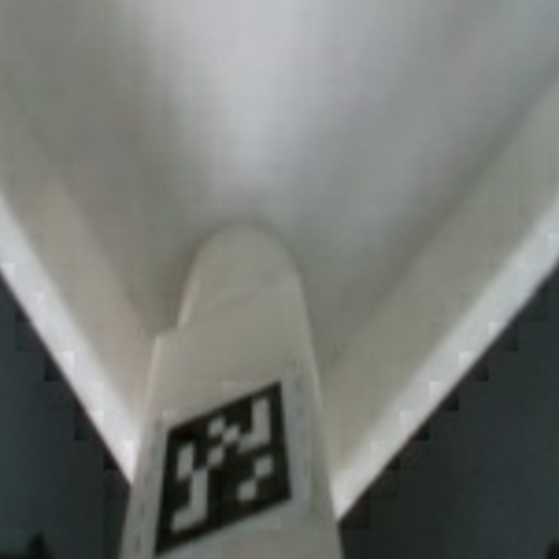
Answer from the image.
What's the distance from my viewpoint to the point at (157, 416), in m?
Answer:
0.098
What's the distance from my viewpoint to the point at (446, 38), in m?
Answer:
0.140
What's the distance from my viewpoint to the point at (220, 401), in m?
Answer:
0.096
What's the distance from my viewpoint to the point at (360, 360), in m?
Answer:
0.155
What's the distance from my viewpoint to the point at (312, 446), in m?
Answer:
0.083
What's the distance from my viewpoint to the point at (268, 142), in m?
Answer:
0.142
